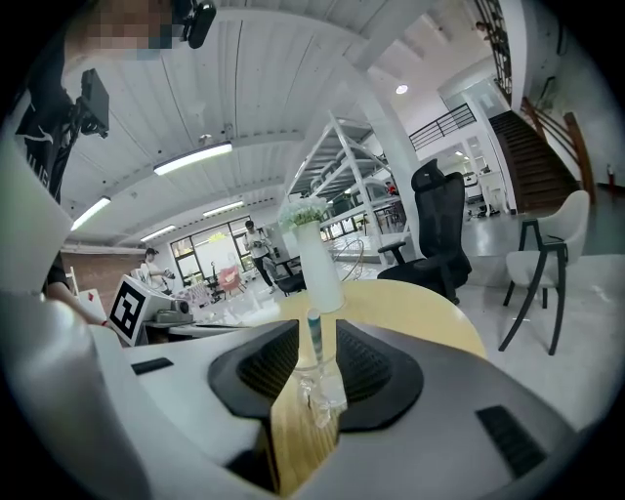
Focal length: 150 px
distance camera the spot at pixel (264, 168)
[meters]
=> 3.347 meters
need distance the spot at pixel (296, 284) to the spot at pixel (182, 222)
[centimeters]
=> 478.0 centimeters
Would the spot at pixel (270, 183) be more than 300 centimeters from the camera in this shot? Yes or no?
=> Yes
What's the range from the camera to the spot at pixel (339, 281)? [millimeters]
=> 385 millimeters
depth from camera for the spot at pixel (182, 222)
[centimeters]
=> 384.0 centimeters
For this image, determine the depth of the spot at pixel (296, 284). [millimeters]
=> 1766 millimeters
